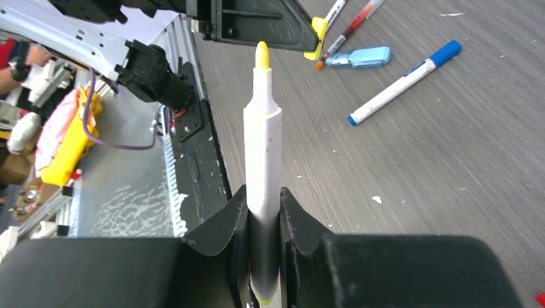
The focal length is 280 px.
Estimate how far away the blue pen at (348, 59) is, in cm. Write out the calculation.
True size ≈ 8.9 cm
Endpoints: (325, 62), (391, 55)
Apparent size = √((391 − 325)² + (62 − 55)²) = 66 px
Distance from the camera = focal length × true size / apparent size = 280 × 8.9 / 66 = 37.8 cm
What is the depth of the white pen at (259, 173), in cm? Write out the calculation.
True size ≈ 1.2 cm
Endpoints: (245, 173), (281, 173)
Apparent size = 281 − 245 = 36 px
Distance from the camera = focal length × true size / apparent size = 280 × 1.2 / 36 = 9.3 cm
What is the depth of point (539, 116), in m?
0.254
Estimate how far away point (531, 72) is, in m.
0.268
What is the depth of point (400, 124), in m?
0.324
